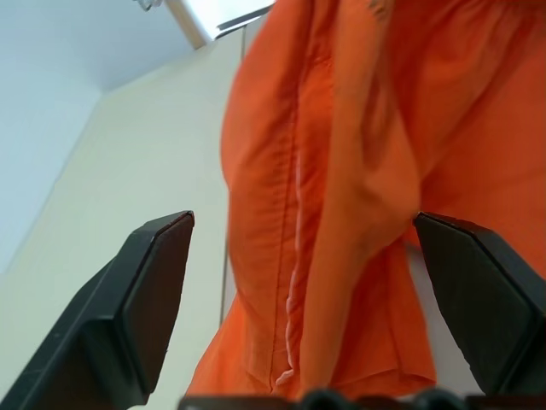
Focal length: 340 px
Query: need distance the spot at x=394, y=371 to the spot at x=14, y=284
A. 1180 mm B. 541 mm
Result: B
Query: What distance separates the spot at x=395, y=381 from the camera?
A. 179 mm B. 390 mm C. 264 mm
Result: A
Query: How distant is the spot at x=176, y=279 from the spot at x=519, y=336?
A. 22 mm B. 77 mm C. 51 mm D. 33 mm
Result: B
Query: In this picture, how far from the camera is the spot at x=176, y=279?
A. 88 mm B. 144 mm
Result: A
Query: how much farther is the spot at x=394, y=371 compared to the spot at x=275, y=149
A. 82 mm B. 116 mm
Result: A
Query: Along the viewing direction, how far away is the spot at x=519, y=336?
A. 64 mm B. 98 mm
Result: A
